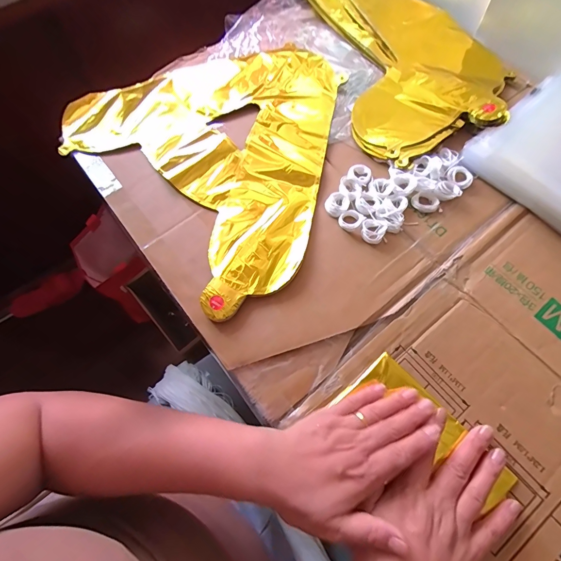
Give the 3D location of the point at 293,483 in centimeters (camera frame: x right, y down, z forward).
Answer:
(1.0, 15.8, 27.3)

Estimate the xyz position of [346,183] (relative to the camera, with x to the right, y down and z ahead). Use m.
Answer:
(0.080, -0.118, 0.425)

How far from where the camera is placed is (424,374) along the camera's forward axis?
0.348 m

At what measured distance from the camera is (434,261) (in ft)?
1.288

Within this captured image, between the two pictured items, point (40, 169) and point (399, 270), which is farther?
point (40, 169)

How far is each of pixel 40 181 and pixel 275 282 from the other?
792mm

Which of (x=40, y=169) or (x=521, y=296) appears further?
(x=40, y=169)

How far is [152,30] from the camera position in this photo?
89.7cm

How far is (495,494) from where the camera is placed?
30.4 cm

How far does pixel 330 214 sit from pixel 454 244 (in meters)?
0.145

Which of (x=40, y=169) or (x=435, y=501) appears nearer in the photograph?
(x=435, y=501)

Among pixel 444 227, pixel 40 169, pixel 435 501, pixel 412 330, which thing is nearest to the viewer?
pixel 435 501

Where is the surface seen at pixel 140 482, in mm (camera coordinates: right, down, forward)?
(-109, 157, 272)

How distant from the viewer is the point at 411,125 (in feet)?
1.493

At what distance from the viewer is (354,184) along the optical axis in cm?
42.4

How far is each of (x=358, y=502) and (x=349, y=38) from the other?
0.621 metres

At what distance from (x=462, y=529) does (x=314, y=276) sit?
0.253 meters

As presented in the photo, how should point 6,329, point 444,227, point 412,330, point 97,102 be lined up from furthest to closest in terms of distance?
point 6,329
point 97,102
point 444,227
point 412,330

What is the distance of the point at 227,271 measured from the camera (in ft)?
1.260

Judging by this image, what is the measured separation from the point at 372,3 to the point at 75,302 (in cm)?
127.1

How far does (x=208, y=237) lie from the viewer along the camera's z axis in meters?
0.408

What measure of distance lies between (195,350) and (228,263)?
47.3 cm

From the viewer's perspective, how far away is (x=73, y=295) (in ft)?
4.180
